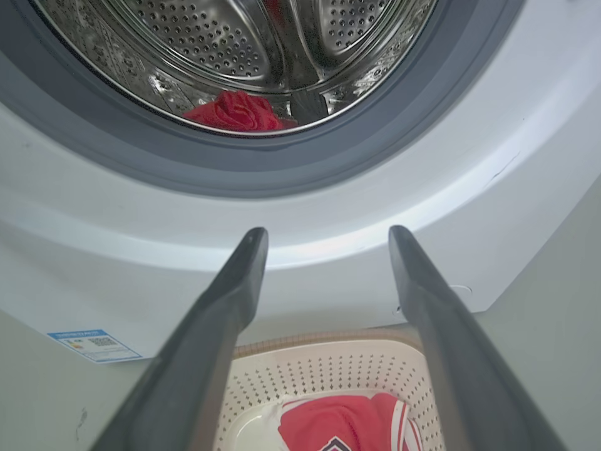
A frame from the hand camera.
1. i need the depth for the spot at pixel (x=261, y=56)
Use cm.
53.8 centimeters
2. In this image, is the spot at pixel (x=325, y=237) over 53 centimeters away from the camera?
Nope
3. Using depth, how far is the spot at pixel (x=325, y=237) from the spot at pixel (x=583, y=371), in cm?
46.9 centimeters
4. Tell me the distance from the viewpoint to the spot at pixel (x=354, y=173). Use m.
0.259 meters
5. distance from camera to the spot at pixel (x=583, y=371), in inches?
16.5 inches
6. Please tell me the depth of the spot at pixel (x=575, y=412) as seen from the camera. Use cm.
38.8 centimeters
